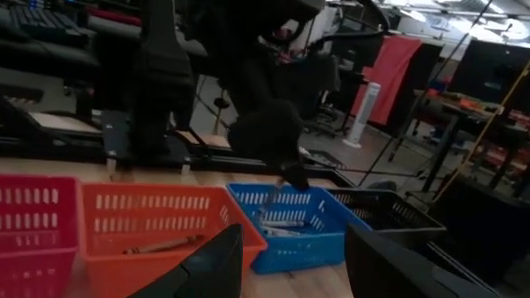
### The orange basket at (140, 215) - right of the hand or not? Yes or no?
No

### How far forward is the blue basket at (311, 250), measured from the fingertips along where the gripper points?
20.9 centimetres

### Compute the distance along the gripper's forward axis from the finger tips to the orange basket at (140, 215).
20.7 centimetres

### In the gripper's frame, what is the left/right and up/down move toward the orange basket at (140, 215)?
13.8 centimetres left, then 9.7 centimetres down

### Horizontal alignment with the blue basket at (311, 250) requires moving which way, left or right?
Right

